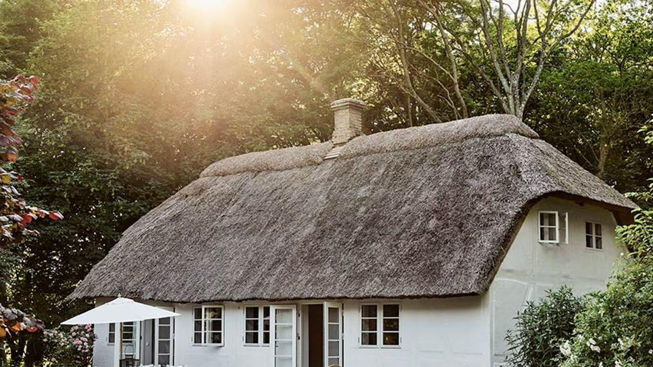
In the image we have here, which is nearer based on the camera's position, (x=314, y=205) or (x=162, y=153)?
(x=314, y=205)

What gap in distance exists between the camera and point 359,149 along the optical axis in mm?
19200

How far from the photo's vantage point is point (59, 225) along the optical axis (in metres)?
24.0

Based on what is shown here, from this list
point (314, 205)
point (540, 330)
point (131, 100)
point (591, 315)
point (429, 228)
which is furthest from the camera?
point (131, 100)

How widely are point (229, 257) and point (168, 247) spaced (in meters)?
2.19

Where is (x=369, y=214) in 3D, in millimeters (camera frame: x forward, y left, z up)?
(16891, -788, -567)

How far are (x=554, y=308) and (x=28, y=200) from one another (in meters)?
15.6

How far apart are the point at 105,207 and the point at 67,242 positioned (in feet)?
4.50

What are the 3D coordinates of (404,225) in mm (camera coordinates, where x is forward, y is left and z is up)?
(15885, -1362, -737)

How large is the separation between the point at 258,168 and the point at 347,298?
695 cm

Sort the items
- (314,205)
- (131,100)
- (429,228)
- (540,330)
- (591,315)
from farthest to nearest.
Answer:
(131,100) → (314,205) → (429,228) → (540,330) → (591,315)

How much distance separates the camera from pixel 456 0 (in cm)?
2484

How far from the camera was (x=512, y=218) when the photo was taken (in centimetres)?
1456

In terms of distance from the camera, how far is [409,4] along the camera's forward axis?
25150 mm

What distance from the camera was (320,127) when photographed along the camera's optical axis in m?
27.3

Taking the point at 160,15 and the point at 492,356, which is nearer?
the point at 492,356

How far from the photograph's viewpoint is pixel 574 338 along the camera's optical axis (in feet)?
30.0

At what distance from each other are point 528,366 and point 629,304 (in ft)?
15.4

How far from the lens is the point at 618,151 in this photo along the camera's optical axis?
25.1 m

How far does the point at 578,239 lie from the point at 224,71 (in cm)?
1320

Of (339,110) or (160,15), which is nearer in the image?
(339,110)

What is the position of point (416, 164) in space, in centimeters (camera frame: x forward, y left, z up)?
(1753, -173, 36)

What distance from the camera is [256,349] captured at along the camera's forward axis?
56.1 feet
